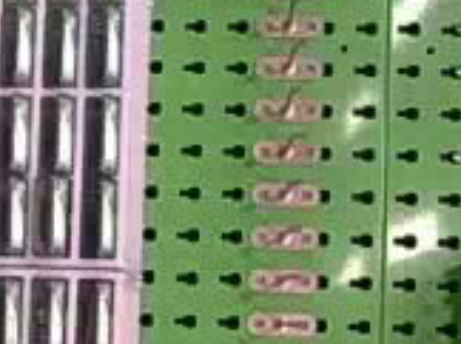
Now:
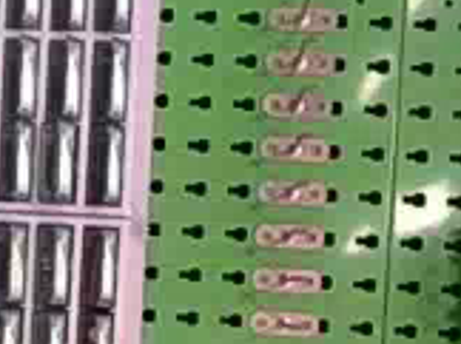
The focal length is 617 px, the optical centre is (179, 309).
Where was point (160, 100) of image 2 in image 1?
[152, 150]
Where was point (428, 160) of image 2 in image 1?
[417, 202]
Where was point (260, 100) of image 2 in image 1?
[250, 148]
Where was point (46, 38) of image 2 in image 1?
[39, 95]
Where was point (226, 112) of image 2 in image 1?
[216, 160]
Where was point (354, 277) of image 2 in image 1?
[348, 319]
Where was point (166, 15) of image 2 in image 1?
[155, 67]
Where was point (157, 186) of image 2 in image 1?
[150, 234]
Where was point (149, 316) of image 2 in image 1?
out of view
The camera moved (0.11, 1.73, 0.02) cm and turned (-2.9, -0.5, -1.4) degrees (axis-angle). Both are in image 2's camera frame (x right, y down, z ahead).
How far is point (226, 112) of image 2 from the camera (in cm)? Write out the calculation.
In image 1: (216, 160)
Lens distortion: small
With the camera's turn undone = (216, 160) rotated by (2.9, 0.5, 1.4) degrees = (226, 127)
Disparity in y = 127 - 112 = 15 px
Pixels from centre = 127 - 309 = -182 px
Depth = (focal length × move down - pixels from centre × move ahead) / disparity = (617 × 1.73 - (-182) × 0.02) / 15 = (1067.41 - (-3.64)) / 15 = 1071.05 / 15 = 71.4 cm
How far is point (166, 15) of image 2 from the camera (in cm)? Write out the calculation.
In image 1: (155, 67)
Lens distortion: small
With the camera's turn undone = (155, 67) rotated by (2.9, 0.5, 1.4) degrees = (166, 30)
Disparity in y = 30 - 15 = 15 px
Pixels from centre = 30 - 309 = -279 px
Depth = (focal length × move down - pixels from centre × move ahead) / disparity = (617 × 1.73 - (-279) × 0.02) / 15 = (1067.41 - (-5.58)) / 15 = 1072.99 / 15 = 71.5 cm
